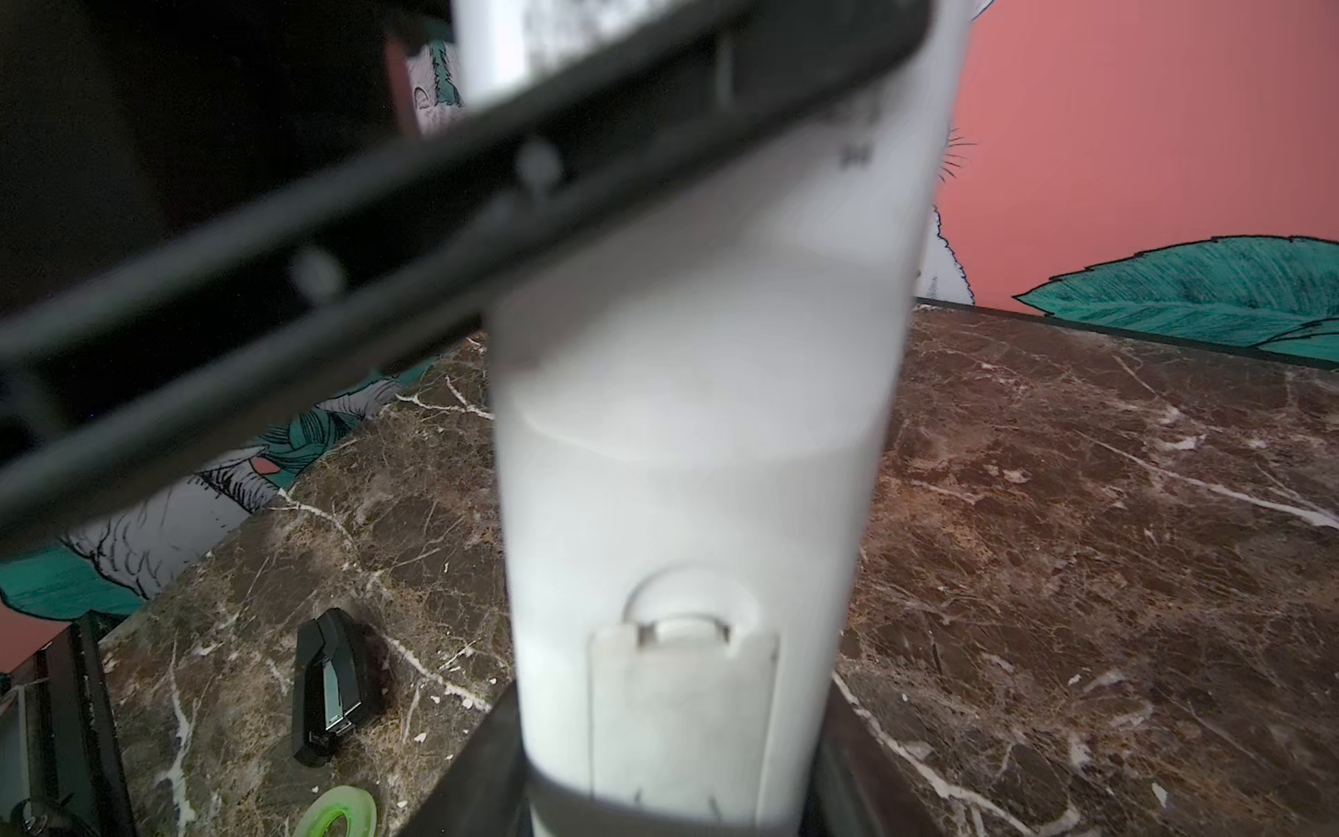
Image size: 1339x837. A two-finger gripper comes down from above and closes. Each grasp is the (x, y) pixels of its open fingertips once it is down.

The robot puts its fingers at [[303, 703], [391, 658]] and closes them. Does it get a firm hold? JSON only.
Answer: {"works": true}

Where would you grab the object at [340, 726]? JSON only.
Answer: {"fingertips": [[290, 757], [400, 658]]}

